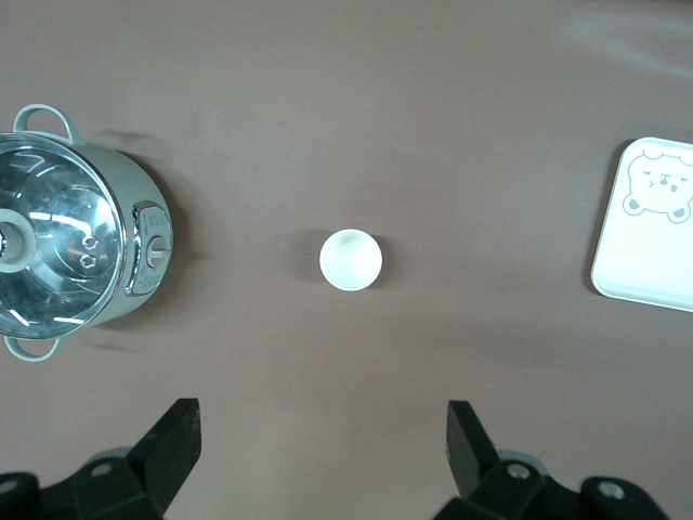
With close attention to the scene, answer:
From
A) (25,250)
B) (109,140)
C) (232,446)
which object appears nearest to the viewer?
(25,250)

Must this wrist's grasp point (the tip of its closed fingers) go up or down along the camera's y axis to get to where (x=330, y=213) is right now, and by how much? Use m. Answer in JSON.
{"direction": "up", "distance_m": 0.134}

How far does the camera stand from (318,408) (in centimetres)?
63.2

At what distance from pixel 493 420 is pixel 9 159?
2.354ft

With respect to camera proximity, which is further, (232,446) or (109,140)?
(232,446)

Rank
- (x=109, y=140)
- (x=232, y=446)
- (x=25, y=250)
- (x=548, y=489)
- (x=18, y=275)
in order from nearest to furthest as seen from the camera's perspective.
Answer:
(x=548, y=489) < (x=25, y=250) < (x=18, y=275) < (x=109, y=140) < (x=232, y=446)

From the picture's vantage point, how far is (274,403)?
0.635 metres

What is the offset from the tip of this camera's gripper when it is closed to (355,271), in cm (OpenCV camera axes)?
(1.8, -5.4, 38.2)

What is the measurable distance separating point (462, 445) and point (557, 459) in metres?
0.615

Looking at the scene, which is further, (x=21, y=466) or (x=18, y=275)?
(x=21, y=466)

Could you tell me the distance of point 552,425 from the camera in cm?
61.8

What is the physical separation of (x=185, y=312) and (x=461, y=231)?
421mm

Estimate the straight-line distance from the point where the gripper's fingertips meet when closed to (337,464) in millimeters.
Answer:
536

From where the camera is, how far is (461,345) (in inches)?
24.03

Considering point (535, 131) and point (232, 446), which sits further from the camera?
point (232, 446)

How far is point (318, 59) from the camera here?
22.59 inches

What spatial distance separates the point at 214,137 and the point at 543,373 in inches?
22.93

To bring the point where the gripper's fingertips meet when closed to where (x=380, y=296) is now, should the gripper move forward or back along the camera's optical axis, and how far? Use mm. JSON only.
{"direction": "forward", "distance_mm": 444}

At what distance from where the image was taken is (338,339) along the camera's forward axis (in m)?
0.619

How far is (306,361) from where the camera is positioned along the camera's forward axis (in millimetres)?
625

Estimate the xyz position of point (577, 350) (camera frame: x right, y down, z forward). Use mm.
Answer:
(329, 124, 603)

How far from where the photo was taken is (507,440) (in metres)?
0.624

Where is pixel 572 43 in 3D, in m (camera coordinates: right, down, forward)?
(0.297, -0.295, 0.556)

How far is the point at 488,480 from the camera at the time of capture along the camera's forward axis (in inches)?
4.04

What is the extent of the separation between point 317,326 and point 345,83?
34.5cm

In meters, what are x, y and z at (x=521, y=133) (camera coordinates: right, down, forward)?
(0.235, -0.179, 0.572)

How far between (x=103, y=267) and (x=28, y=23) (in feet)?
1.201
